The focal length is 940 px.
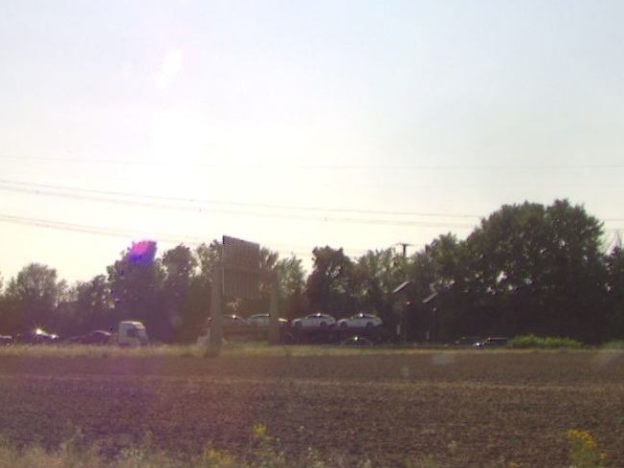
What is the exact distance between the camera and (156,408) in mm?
15958

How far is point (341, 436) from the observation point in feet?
39.8

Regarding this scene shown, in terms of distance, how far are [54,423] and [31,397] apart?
530 centimetres

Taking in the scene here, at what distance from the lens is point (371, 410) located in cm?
1562

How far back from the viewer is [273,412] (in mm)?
15337

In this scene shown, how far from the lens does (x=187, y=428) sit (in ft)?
41.2

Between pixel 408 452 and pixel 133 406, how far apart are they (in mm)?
7112

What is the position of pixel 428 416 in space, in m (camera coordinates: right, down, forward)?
(1.69, 2.65, 14.73)

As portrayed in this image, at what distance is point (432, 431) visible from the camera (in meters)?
12.9

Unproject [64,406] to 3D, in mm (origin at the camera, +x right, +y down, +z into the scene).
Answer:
(-4406, 2933, 16307)

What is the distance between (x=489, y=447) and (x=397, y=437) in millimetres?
1144

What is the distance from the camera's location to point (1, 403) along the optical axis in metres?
16.7

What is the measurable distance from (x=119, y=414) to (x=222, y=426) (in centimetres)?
212

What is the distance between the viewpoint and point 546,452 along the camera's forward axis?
35.8 ft

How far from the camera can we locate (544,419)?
1440 centimetres

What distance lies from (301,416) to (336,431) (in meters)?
1.91

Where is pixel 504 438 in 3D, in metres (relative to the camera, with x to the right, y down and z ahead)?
(2.27, 2.40, 12.01)
